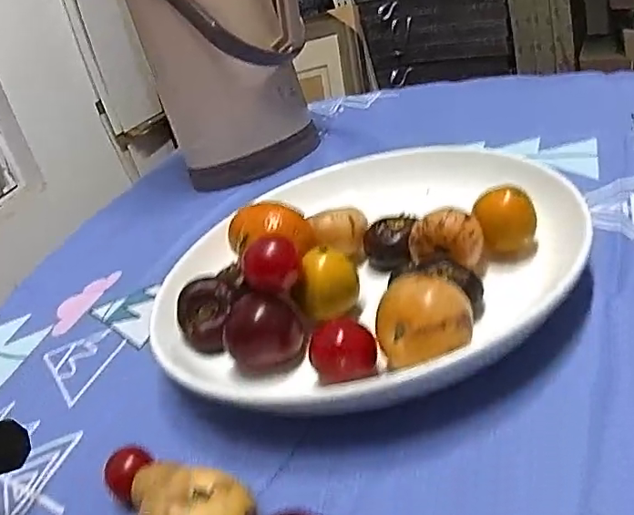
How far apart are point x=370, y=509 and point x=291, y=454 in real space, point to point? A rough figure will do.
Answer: 52 mm.
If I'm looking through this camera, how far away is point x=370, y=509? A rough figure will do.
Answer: 201 mm.
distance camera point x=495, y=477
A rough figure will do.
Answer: 194 mm.
